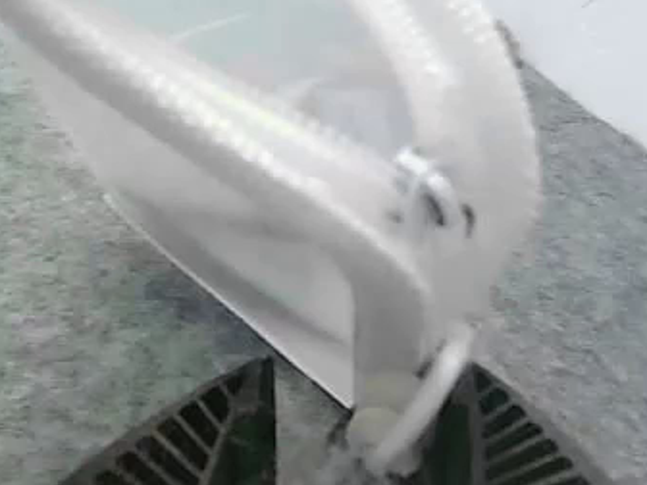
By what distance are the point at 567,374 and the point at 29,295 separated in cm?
18.6

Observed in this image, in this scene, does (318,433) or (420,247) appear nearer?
(420,247)

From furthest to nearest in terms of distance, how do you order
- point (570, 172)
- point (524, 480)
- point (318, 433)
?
point (570, 172)
point (318, 433)
point (524, 480)

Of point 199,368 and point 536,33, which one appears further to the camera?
point 536,33

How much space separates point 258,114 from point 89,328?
18.2cm

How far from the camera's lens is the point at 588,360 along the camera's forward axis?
0.32 meters

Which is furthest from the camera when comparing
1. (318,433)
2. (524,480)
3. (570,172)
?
(570,172)

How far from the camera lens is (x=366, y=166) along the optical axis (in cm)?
10.9

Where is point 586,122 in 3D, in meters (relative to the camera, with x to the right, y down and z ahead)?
(0.143, -0.065, 0.467)

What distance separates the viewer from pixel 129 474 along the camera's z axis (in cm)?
10.6

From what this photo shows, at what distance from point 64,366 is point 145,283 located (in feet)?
0.14

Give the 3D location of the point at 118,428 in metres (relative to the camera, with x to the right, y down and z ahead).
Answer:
(-0.057, 0.052, 0.246)

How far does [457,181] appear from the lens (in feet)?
0.35

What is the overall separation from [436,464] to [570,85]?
0.41 meters

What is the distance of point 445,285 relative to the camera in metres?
0.12

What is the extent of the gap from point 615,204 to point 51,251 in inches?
10.18

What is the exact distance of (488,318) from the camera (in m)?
0.32

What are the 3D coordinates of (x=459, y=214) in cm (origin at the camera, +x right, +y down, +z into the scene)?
(1.7, -0.4, 10.9)

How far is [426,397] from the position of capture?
0.397 feet

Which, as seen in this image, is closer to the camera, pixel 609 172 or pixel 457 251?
pixel 457 251

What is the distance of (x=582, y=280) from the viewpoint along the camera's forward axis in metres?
0.36

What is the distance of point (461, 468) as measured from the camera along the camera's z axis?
0.11 meters

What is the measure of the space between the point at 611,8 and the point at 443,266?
1.312ft
